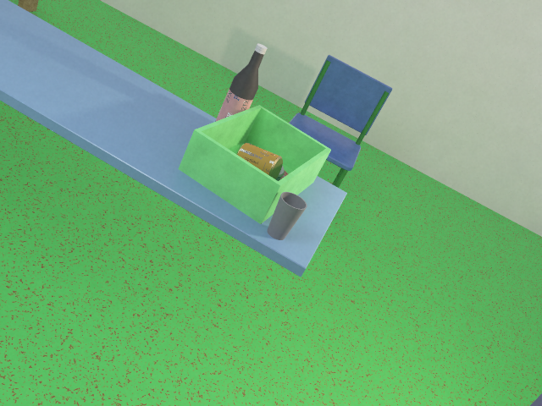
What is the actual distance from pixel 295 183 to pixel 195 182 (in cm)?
26.5

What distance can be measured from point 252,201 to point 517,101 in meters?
3.810

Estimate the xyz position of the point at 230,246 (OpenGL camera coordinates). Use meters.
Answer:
(-0.202, -0.219, -2.967)

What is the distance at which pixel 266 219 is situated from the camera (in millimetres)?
1498

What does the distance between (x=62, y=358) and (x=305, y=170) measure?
1.101 metres

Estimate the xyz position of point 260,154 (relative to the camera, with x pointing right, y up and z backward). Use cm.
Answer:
(-2.8, 12.7, -154.5)

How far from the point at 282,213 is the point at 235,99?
45.2cm

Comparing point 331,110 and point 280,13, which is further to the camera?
point 280,13

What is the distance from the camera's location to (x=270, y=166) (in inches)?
60.14

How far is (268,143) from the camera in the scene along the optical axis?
71.06 inches

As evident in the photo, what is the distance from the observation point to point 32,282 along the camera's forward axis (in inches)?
87.89

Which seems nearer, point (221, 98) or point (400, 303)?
point (400, 303)

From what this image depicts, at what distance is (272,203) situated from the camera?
4.751 feet

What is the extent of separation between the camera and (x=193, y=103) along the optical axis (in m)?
4.214

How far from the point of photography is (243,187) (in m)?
1.457

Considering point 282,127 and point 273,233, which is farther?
point 282,127

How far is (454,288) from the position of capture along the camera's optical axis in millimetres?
3591

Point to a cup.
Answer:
(285, 215)
